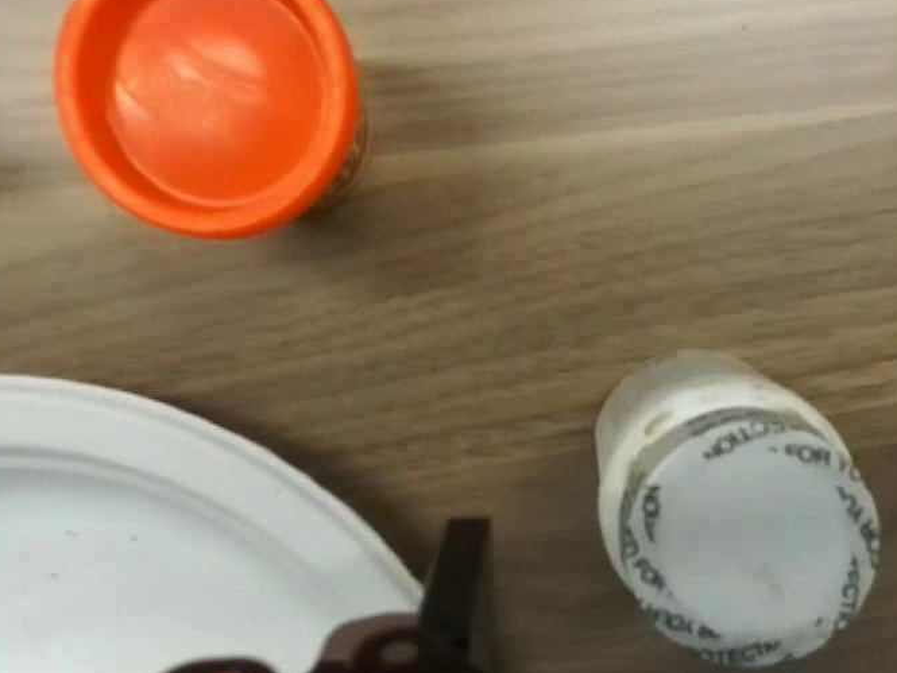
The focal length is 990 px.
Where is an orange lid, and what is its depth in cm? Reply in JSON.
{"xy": [207, 92], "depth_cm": 17.2}
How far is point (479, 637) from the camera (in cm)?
13.5
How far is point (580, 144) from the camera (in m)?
0.224
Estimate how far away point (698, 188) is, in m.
0.225
